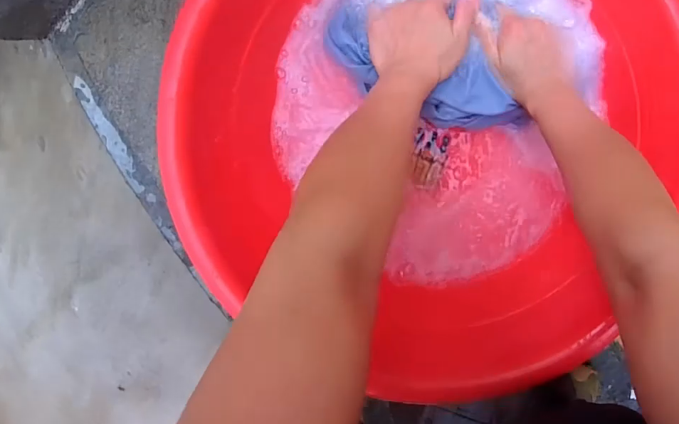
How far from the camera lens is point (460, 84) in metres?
0.398

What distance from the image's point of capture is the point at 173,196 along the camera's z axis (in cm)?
36.0

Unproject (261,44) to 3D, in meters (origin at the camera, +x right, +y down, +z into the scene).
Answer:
(-0.083, -0.165, 0.410)

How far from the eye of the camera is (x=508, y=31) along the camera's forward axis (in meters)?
0.374

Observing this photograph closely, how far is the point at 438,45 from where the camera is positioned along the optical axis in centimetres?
37.2

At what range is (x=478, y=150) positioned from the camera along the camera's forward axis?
0.455 meters

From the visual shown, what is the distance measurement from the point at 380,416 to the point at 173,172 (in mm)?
443

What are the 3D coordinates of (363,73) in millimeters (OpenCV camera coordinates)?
(22, -140, 428)

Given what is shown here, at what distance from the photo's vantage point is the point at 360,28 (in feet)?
1.371

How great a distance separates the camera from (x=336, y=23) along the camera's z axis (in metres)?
0.424

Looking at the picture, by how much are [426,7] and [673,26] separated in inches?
9.17

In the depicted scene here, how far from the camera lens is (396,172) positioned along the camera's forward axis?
0.296 metres

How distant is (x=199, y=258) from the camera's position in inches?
14.81

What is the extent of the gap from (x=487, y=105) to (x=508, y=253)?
0.175 meters

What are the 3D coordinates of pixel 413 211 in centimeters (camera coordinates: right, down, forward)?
(8.2, -0.1, 48.2)

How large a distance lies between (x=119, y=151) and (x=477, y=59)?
0.485 metres
